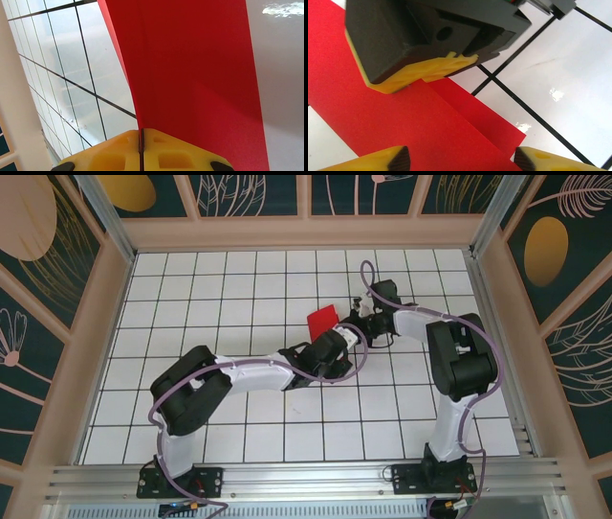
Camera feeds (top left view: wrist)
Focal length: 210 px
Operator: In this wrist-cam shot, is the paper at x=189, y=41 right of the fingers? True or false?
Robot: True.
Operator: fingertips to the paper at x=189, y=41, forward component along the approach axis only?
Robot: Around 2.8 centimetres.
